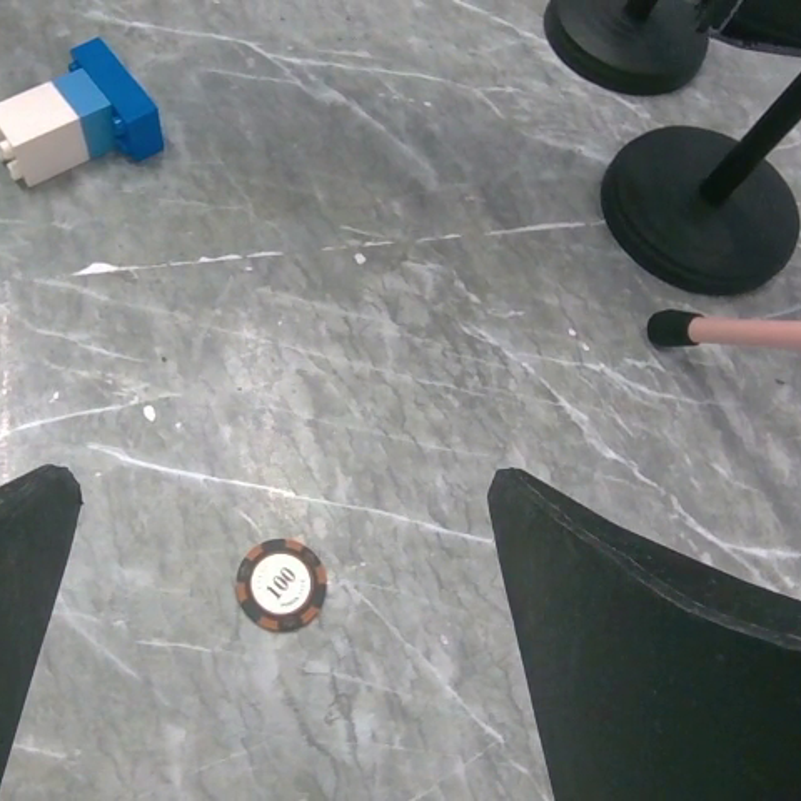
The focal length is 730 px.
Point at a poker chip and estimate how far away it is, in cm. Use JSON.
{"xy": [279, 588], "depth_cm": 32.1}
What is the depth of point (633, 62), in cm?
46.4
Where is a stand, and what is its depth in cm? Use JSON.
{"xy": [628, 42], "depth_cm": 47.0}
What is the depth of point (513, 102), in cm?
45.8
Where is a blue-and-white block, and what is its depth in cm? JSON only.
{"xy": [77, 117], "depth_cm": 38.2}
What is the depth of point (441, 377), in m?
0.373
